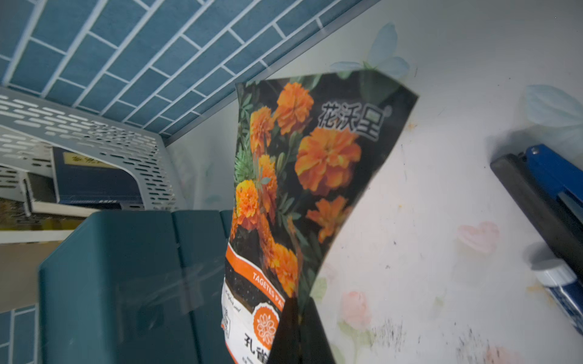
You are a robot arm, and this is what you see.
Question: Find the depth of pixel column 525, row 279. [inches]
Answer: Estimated at 8.6 inches.

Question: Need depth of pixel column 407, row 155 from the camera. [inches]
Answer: Maybe 11.1 inches.

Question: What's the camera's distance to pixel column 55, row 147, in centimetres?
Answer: Looks like 39.1 centimetres.

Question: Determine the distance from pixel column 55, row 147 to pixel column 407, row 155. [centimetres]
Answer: roughly 62.3 centimetres

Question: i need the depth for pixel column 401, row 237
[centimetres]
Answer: 27.7 centimetres from the camera.

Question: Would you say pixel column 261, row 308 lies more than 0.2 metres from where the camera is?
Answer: no

